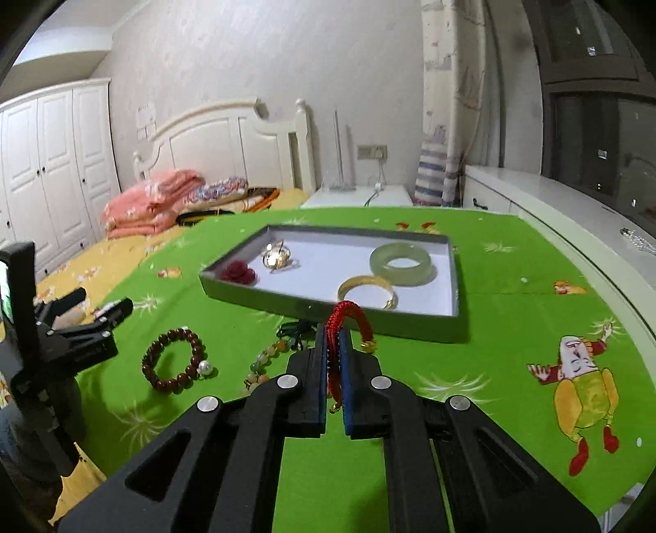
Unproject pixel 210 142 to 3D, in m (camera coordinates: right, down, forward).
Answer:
(-0.806, -0.864, 1.410)

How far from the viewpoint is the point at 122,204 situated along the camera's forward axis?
121.9 cm

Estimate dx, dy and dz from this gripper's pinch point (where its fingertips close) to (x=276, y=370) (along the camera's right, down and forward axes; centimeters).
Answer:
(-4.7, 4.9, 7.2)

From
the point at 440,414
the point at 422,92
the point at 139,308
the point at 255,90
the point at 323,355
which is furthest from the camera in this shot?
the point at 255,90

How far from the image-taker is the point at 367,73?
1.090 m

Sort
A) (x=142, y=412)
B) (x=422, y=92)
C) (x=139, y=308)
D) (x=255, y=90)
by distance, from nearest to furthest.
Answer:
1. (x=142, y=412)
2. (x=139, y=308)
3. (x=422, y=92)
4. (x=255, y=90)

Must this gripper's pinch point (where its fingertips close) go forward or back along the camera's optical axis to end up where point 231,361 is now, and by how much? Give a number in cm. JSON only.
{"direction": "forward", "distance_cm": 8.2}

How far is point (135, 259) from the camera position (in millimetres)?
903

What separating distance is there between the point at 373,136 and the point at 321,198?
492 millimetres

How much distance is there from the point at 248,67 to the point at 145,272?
58.79 inches

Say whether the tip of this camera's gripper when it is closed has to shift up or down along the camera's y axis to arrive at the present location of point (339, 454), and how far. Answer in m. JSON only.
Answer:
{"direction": "down", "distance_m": 0.084}

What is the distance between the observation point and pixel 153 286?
34.2 centimetres

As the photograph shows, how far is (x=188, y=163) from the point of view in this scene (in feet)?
4.940

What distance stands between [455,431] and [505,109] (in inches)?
45.06

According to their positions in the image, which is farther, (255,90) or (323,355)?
(255,90)

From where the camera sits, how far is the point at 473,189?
0.772m

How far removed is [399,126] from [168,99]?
5.529 feet

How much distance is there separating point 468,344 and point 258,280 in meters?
0.259

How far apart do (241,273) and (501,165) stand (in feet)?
3.463

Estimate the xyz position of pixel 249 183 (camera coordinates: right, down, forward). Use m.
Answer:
(-0.525, -0.568, 1.530)

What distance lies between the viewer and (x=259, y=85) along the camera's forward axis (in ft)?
3.965

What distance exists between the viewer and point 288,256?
0.352 meters

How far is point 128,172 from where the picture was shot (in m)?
1.657

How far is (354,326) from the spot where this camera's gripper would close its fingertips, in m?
0.092

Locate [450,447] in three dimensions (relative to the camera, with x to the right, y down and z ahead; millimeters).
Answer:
(32, 47, 49)

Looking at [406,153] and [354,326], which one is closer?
[354,326]

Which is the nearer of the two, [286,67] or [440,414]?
[440,414]
